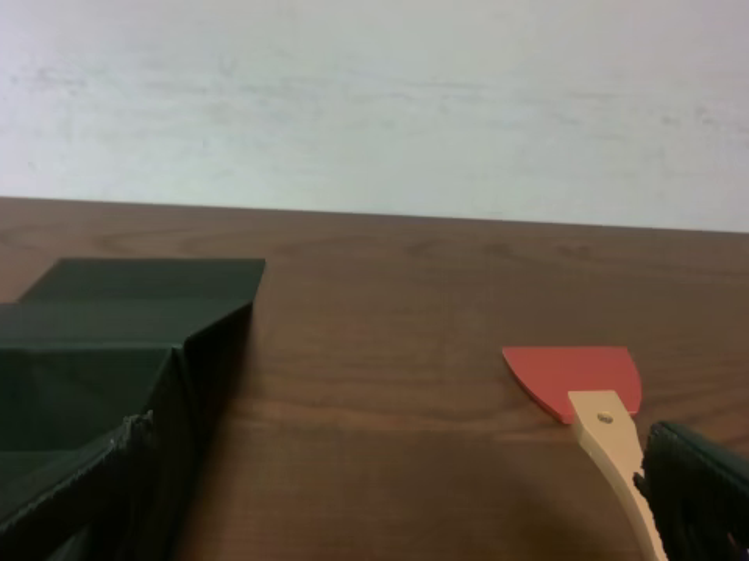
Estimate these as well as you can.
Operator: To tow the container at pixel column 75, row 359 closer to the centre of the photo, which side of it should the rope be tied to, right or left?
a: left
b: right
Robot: b
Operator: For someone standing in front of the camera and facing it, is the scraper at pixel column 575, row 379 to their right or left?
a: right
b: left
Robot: b
